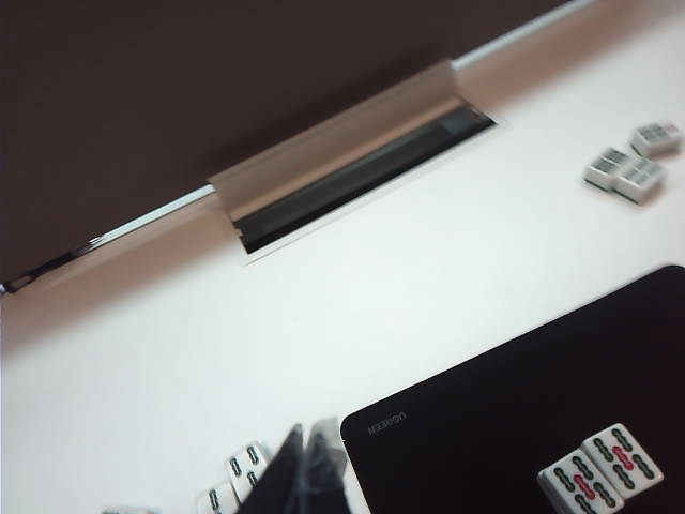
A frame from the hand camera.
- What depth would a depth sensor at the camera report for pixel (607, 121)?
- 61.7 cm.
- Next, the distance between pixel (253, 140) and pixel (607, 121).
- 45.6 cm.
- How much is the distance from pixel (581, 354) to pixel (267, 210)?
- 41.2 cm.
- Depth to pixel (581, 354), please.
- 43.5 cm.
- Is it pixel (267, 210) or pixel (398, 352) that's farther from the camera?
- Pixel (267, 210).
